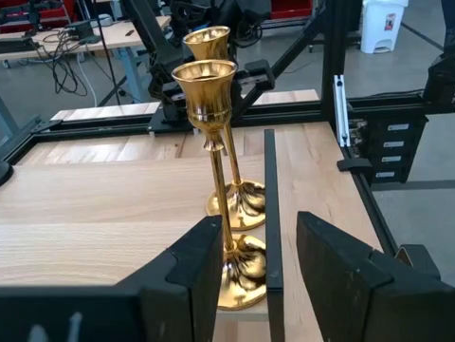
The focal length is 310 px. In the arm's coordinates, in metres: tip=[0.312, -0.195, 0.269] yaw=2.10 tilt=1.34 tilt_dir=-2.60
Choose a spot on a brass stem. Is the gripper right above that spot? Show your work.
Brass stem: pixel (215, 153)
Going straight down, the gripper lands: below the image
Gap right in the image ≈ -0.021 m
Gap up in the image ≈ 0.071 m
Image right, in the arm's axes = (cos(yaw), sin(yaw)) = (cos(2.10), sin(2.10)) = (-0.505, 0.863)
Image up, in the arm's axes = (-sin(yaw), cos(yaw)) = (-0.863, -0.505)
Move = gap right × image right + gap up × image up = -0.021 × (-0.505, 0.863) + 0.071 × (-0.863, -0.505) = (-0.051, -0.054) m
Target = tip + move = (0.312, -0.195) + (-0.051, -0.054) = (0.261, -0.249) m
Length of the move = √((-0.051)² + (-0.054)²) = 0.074 m
Lined up (within 0.02 m)? 0.074 ≥ 0.02, so no
